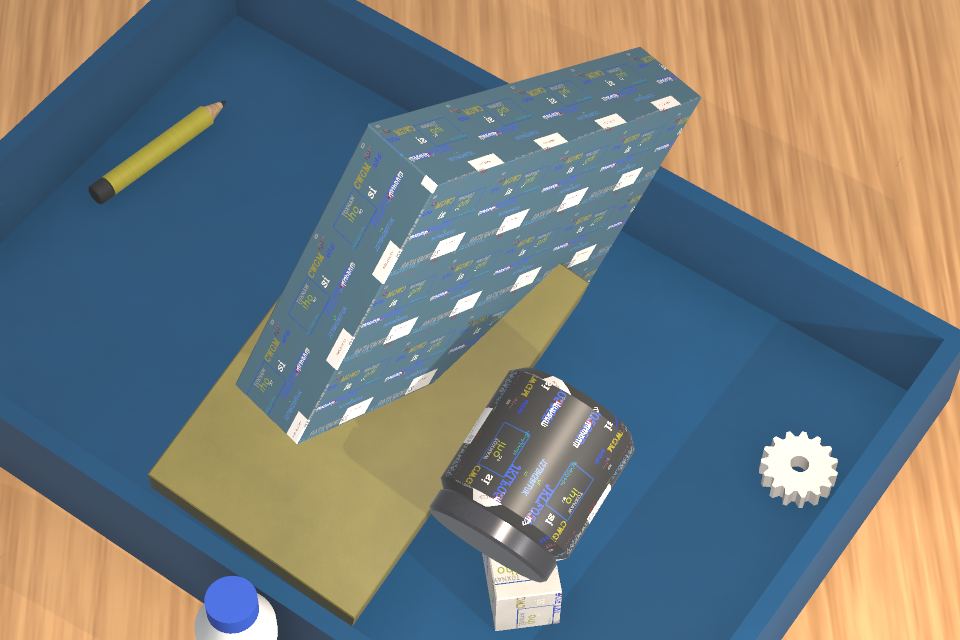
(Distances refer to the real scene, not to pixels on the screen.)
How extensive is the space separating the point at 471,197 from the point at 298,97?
43.2cm

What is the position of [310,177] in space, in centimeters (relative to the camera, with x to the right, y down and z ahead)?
(-11.8, -10.0, 156.2)

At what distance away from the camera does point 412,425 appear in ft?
4.431

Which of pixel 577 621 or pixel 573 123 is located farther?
pixel 577 621

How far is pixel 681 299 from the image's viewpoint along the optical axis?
1.506m

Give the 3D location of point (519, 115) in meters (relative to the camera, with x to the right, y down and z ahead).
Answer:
(0.022, -0.114, 1.251)

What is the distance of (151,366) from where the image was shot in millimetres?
1472

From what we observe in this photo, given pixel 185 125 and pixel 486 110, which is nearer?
pixel 486 110

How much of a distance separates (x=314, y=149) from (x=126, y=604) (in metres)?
0.371

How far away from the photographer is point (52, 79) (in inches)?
63.56

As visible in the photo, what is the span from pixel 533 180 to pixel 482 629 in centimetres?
29.1

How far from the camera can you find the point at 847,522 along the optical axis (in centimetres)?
135.6

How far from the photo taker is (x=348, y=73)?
5.281ft

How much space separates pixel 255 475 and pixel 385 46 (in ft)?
1.198

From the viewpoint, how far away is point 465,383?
1.360m

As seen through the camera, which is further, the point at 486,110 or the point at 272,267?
the point at 272,267

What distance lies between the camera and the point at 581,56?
5.353 feet
